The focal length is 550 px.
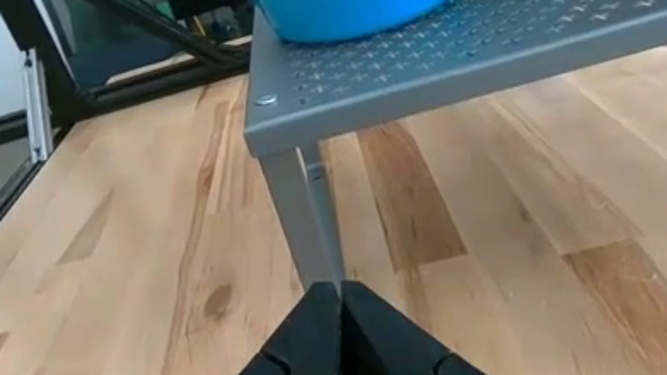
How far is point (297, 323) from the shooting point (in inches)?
3.26

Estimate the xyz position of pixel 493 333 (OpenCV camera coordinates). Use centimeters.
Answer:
(7.7, 7.1, 27.3)

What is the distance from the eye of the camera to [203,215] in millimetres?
440

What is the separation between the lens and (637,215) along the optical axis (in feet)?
1.06

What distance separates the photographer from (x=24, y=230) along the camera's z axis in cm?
49.7

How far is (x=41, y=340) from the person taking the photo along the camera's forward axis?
1.147 ft

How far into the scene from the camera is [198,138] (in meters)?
0.58

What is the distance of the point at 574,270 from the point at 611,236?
35 mm

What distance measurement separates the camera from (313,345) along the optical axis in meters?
0.07

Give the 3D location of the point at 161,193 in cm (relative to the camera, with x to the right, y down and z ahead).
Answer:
(-15.7, 0.5, 49.3)

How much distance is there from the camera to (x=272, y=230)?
397mm

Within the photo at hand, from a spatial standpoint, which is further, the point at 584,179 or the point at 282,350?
the point at 584,179

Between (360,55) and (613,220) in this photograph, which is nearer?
(360,55)

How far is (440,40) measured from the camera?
23.6cm

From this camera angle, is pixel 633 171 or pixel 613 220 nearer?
pixel 613 220

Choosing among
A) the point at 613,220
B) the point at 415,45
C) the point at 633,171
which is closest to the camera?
the point at 415,45

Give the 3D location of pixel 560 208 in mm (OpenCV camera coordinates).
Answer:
(135, 13, 344)

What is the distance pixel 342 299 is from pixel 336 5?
0.585ft

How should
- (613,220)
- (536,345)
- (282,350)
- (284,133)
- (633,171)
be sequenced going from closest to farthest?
1. (282,350)
2. (284,133)
3. (536,345)
4. (613,220)
5. (633,171)

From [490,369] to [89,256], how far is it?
0.32 m

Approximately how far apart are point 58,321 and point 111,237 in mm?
98

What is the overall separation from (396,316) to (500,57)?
0.475ft

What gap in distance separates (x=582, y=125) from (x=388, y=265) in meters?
0.19
